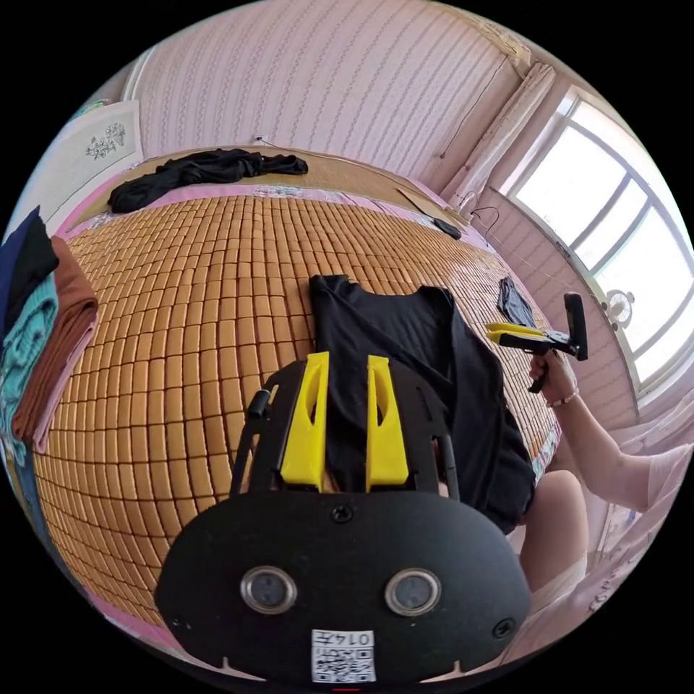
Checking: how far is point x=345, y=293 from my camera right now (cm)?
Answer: 37.1 cm
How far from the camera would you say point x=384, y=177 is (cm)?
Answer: 114.3 cm
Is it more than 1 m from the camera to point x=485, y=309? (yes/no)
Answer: no
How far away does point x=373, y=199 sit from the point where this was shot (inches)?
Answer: 30.1 in
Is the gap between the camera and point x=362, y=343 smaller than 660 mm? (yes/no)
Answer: yes
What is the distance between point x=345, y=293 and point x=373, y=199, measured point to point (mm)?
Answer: 713 mm
